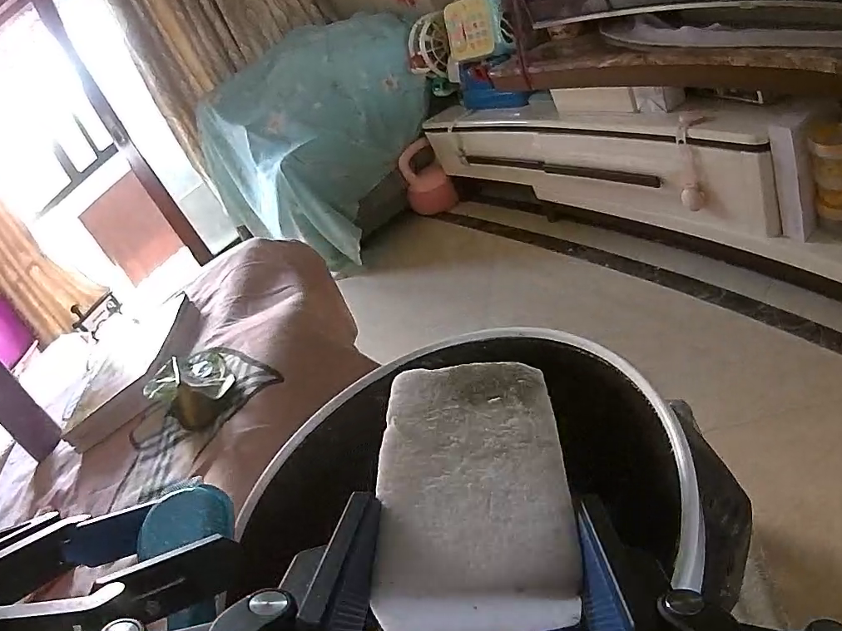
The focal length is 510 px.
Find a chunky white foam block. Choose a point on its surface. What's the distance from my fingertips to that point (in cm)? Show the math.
Where the fingertips would meet: pixel (474, 514), depth ~ 12.9 cm
Chunky white foam block: pixel (477, 493), depth ~ 11.7 cm
Ahead = object depth - fingertip depth = 11.7 - 12.9 = -1.2 cm
Right of the fingertips ~ 0.0 cm
Down from the fingertips ~ -0.9 cm
Distance = sqrt(ahead**2 + right**2 + down**2) = sqrt((-1.2)**2 + 0.0**2 + (-0.9)**2) = 1.5 cm
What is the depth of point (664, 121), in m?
0.83
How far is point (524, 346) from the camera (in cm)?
22.5
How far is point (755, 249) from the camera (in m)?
0.83
